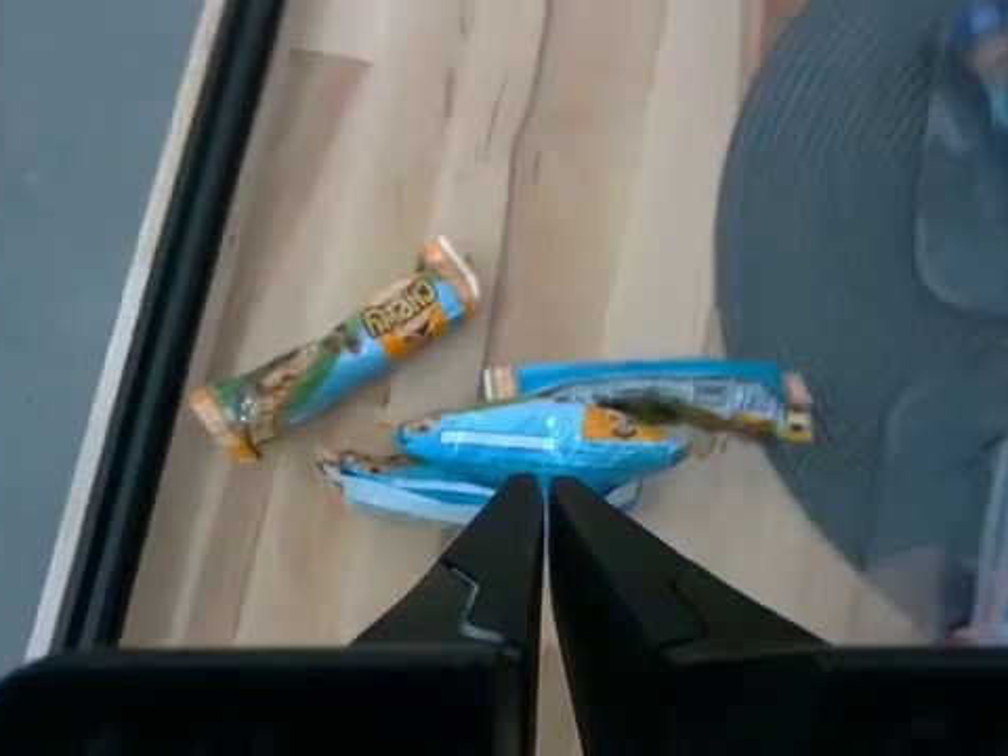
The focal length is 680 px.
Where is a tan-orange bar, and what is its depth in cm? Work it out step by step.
Pixel: (341, 353)
Endpoints: (210, 434), (473, 269)
Size in pixels = √((473 - 210)² + (434 - 269)²) = 310 px
Physical size ≈ 13.4 cm
Depth = focal length × physical size / size in pixels = 680 × 13.4 / 310 = 29.4 cm
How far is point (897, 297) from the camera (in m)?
0.292
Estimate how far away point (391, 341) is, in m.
0.290
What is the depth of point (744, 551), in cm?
28.7
